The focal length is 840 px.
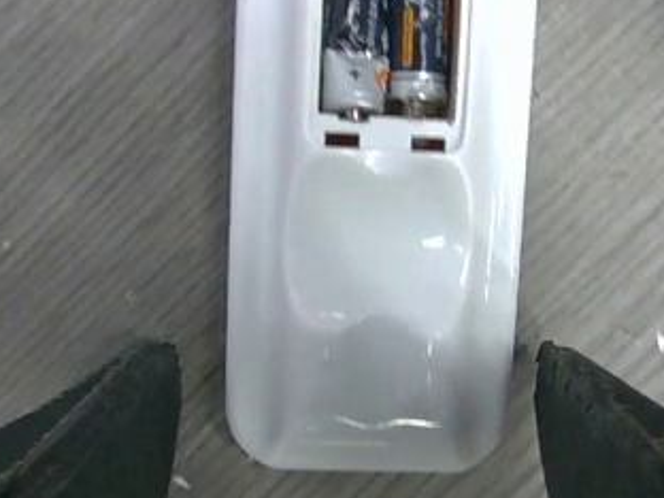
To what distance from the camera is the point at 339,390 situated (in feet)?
0.462

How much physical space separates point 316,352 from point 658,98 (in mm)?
78

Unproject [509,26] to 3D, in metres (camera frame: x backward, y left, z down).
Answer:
(-0.130, -0.028, -0.035)

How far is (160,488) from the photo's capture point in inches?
5.38

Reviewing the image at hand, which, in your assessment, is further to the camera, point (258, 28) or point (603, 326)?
point (603, 326)

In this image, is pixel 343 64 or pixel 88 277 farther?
pixel 88 277

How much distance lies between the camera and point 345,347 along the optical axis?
0.457 ft

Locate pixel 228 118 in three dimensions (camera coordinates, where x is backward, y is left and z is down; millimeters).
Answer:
(-150, 18, -23)

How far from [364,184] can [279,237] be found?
0.016m

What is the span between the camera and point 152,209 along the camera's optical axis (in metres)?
0.151

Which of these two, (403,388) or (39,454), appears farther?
(403,388)

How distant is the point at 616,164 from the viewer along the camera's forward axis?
0.152m

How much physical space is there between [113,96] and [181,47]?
1.5 cm

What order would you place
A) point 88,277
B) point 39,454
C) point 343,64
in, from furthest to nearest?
point 88,277 → point 343,64 → point 39,454

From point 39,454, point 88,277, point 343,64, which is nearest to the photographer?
point 39,454

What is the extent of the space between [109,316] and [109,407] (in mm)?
43

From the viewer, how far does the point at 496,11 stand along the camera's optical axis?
130 mm

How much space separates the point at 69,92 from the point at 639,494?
113 mm

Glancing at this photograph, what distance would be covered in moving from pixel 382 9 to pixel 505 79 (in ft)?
0.073

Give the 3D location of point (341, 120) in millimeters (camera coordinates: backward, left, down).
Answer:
(-132, -2, -20)

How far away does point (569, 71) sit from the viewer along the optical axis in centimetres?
15.0

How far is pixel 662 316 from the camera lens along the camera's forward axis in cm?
15.5

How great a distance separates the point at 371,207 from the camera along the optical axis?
134mm
